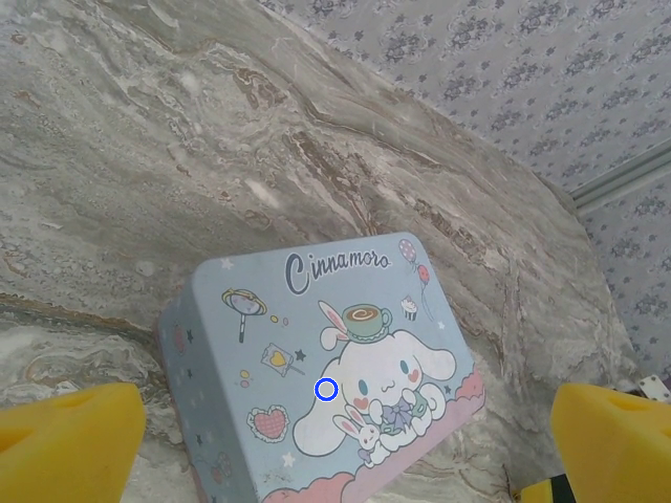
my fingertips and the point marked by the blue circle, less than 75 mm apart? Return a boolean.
False

